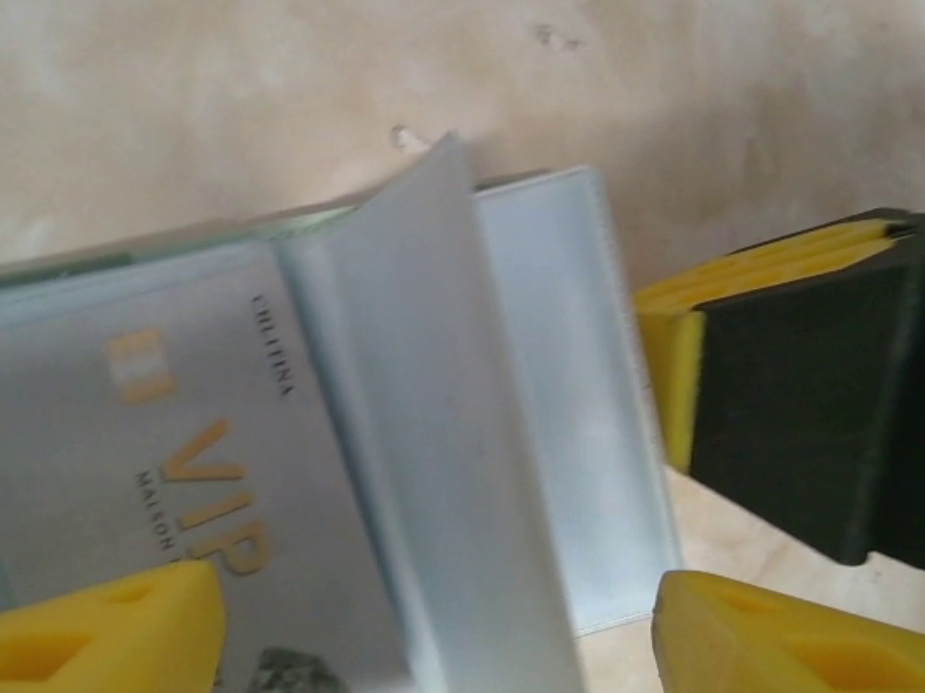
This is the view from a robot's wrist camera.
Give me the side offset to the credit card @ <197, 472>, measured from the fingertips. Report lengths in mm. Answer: left: 42 mm
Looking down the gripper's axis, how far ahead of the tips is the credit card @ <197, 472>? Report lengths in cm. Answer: 2.3 cm
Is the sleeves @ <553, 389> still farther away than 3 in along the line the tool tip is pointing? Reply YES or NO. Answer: NO
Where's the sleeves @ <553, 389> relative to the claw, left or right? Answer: right
